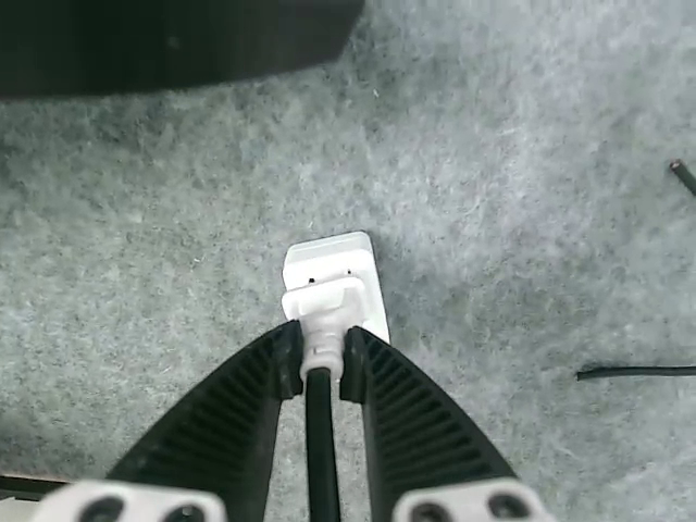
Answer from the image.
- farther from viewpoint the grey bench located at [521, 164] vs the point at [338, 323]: The grey bench located at [521, 164].
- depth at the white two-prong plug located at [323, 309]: 14.2 cm.
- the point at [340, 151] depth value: 16.0 cm.
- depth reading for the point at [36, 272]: 17.3 cm.
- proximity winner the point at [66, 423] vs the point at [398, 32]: The point at [398, 32].
